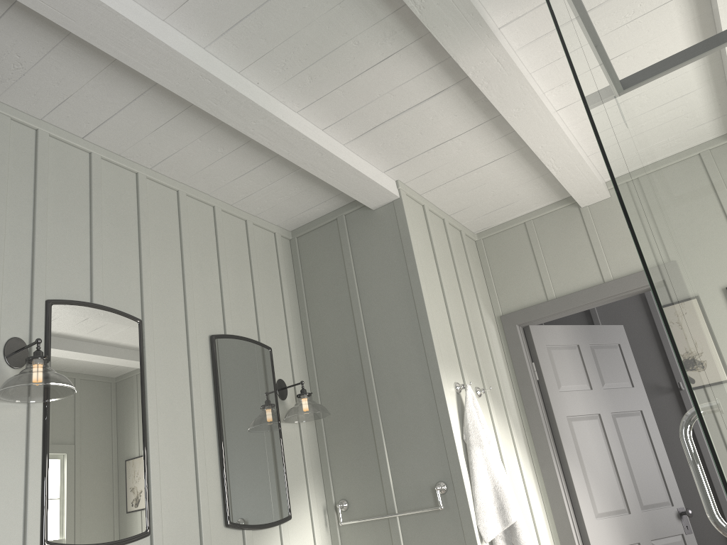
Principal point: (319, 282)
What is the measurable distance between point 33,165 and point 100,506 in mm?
1295

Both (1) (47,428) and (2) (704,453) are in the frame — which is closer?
(1) (47,428)

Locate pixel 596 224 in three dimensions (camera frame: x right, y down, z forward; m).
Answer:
(1.63, -0.34, 3.70)

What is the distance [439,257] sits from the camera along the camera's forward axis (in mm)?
3465

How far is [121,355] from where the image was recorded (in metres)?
2.43

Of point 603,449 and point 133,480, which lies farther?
point 603,449

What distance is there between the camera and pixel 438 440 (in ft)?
9.53

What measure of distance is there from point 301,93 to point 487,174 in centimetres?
132

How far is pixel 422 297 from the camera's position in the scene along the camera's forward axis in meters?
3.11

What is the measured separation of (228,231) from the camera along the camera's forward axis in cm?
327

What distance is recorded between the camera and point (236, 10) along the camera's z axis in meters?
2.14

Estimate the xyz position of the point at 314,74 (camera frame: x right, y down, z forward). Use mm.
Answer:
(-21, -824, 2484)

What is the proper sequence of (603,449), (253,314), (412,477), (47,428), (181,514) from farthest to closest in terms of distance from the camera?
(603,449) > (253,314) > (412,477) > (181,514) > (47,428)

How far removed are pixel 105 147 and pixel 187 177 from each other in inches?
17.0

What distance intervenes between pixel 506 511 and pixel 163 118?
2240 millimetres

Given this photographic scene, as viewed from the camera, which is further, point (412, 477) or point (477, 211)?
point (477, 211)

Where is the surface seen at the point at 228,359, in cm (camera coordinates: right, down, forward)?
(-42, 36, 292)

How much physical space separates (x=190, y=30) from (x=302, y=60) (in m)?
0.44

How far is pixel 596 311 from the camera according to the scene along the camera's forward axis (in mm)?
4838

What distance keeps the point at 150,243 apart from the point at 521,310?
7.44ft

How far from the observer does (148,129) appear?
265 centimetres

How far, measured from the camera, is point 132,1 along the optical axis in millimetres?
2029

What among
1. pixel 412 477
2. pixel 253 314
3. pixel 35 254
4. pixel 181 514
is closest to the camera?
pixel 35 254
